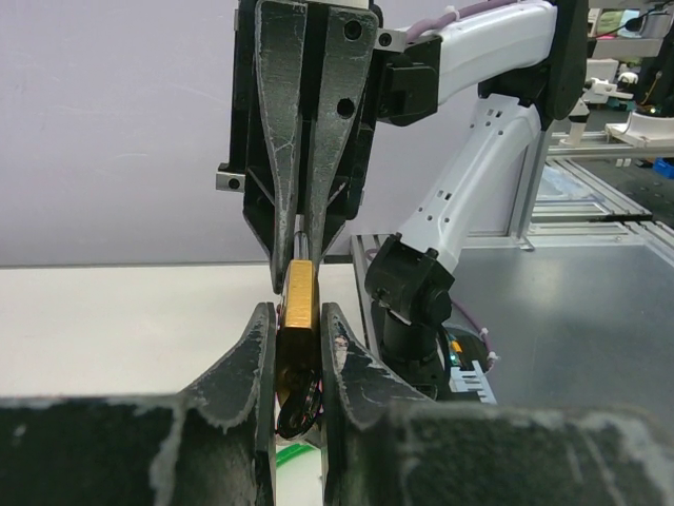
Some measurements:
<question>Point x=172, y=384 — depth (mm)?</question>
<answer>519 mm.</answer>
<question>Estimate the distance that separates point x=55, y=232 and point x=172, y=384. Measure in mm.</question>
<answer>453 mm.</answer>
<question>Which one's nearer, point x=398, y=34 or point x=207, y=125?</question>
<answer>Point x=398, y=34.</answer>
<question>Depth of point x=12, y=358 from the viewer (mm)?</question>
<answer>545 mm.</answer>
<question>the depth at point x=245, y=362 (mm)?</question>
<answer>93 mm.</answer>
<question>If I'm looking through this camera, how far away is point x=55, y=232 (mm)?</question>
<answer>784 mm.</answer>
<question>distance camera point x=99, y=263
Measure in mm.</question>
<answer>820 mm.</answer>
